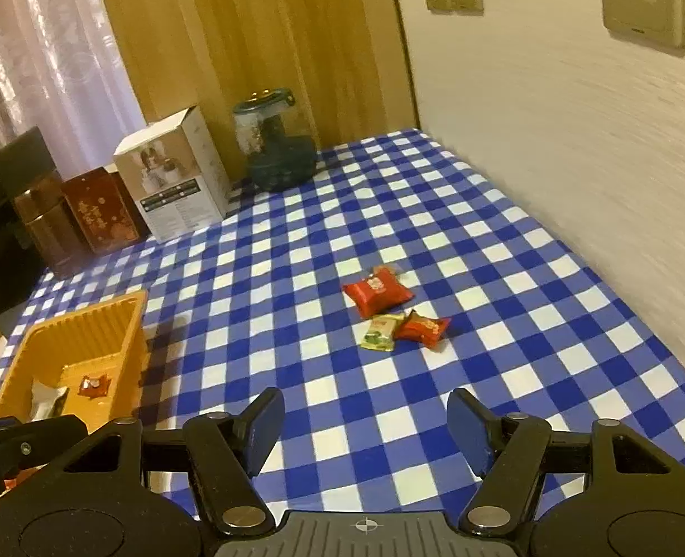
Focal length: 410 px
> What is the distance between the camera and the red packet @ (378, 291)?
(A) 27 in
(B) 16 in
(B)
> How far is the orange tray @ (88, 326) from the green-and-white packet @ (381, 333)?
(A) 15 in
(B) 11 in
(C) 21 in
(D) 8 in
(A)
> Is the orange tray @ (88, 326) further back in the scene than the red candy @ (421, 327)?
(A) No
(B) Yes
(B)
